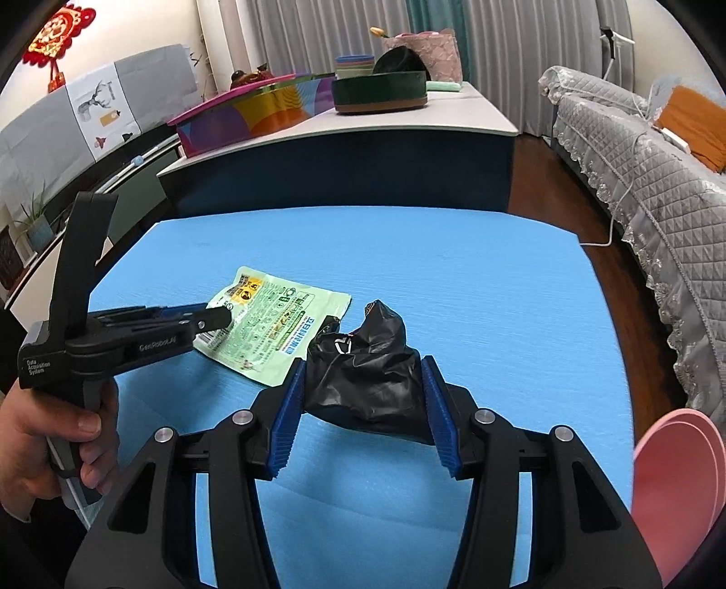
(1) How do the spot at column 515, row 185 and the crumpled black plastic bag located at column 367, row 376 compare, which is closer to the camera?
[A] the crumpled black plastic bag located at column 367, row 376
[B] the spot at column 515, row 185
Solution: A
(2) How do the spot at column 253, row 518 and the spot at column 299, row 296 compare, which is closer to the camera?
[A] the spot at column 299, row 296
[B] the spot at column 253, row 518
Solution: B
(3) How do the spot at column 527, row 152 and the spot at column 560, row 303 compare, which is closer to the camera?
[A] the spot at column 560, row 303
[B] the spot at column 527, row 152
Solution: A
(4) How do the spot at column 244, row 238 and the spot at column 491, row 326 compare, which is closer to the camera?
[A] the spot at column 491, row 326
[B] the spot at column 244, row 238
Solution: A
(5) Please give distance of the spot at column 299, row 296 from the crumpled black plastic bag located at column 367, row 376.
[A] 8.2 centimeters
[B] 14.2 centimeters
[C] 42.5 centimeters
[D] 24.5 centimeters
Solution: B
